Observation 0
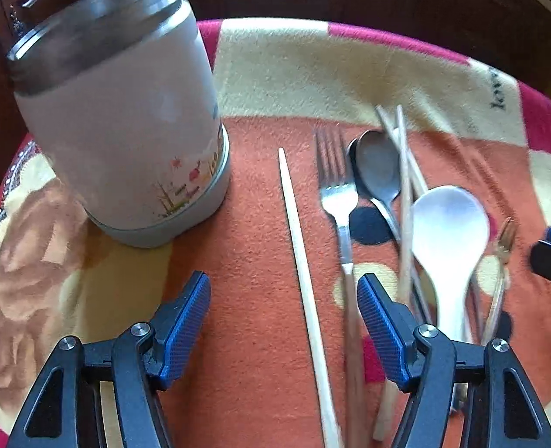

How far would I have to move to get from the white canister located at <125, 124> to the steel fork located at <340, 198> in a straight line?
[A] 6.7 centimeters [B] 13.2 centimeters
[B]
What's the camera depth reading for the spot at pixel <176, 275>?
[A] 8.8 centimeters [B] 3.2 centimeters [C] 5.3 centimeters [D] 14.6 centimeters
[D]
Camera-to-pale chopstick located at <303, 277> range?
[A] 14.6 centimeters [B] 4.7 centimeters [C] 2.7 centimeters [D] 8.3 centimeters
[A]
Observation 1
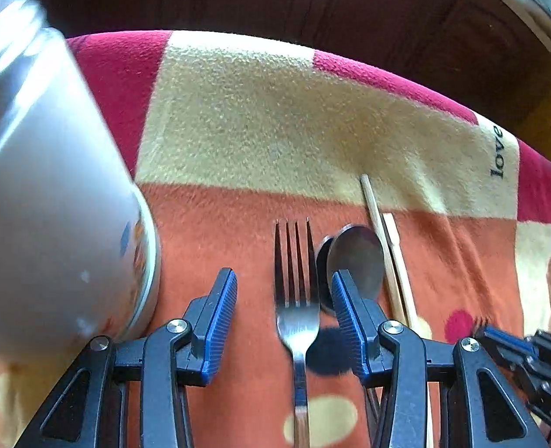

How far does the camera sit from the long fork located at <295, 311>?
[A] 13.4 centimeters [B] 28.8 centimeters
[A]
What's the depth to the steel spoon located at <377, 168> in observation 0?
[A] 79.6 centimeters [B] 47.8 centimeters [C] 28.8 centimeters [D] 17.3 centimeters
[D]
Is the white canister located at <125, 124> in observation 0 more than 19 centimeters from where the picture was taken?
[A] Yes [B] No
[B]
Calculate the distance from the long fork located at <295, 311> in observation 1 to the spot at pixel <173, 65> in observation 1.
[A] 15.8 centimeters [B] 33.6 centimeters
[A]
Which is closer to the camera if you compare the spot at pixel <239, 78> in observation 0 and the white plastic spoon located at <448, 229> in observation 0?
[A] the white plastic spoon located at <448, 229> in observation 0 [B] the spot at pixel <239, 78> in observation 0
[A]
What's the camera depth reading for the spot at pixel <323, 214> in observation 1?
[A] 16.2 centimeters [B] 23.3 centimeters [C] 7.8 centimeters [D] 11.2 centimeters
[A]
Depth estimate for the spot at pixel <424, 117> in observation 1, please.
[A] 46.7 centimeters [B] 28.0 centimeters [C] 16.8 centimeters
[C]
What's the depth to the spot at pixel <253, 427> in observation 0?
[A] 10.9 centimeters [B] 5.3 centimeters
[A]
